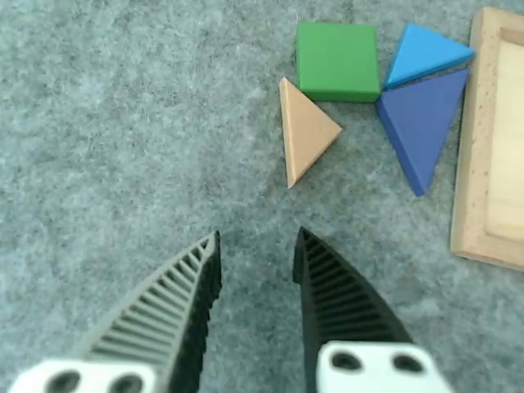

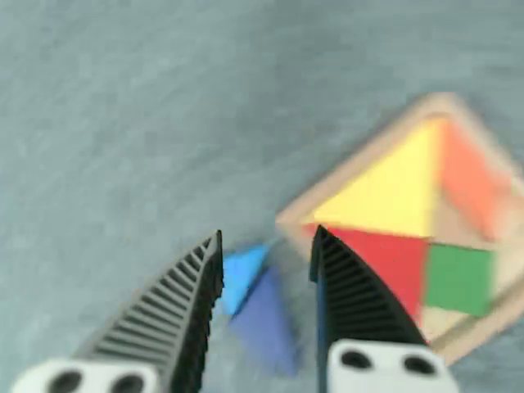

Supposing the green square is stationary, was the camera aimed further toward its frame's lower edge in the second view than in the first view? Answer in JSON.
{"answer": "no"}
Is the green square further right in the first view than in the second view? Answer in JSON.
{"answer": "no"}
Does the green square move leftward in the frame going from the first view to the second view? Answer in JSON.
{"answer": "no"}
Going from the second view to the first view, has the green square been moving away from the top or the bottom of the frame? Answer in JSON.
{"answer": "the bottom"}
